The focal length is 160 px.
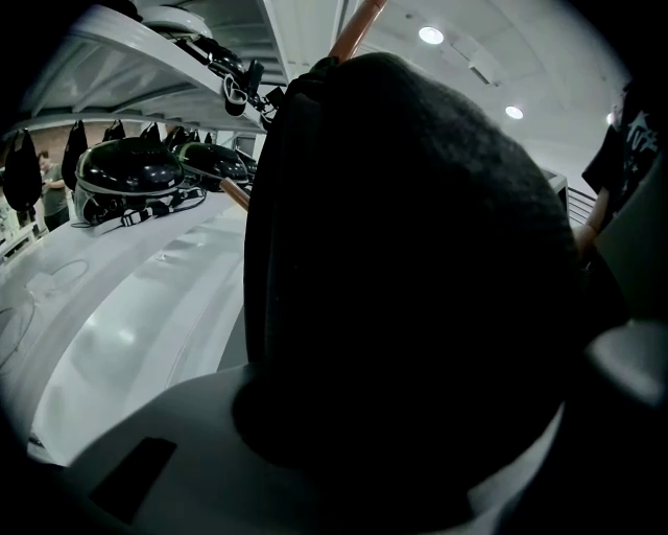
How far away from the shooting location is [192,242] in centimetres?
85.9

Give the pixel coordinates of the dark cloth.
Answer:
(416, 262)

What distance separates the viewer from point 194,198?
1.478 ft

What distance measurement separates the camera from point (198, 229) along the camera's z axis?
1.009 m

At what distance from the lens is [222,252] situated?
90.4 cm

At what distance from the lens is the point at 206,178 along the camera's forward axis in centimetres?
57.6

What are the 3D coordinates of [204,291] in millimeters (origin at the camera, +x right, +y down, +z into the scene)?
(-636, 110, 633)

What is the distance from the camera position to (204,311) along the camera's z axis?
558 millimetres

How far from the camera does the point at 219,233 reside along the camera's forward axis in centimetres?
106.0

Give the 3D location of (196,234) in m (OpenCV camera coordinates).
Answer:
(-1.041, -0.255, 0.951)

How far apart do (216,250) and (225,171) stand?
509 millimetres

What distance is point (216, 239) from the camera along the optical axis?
0.981 metres
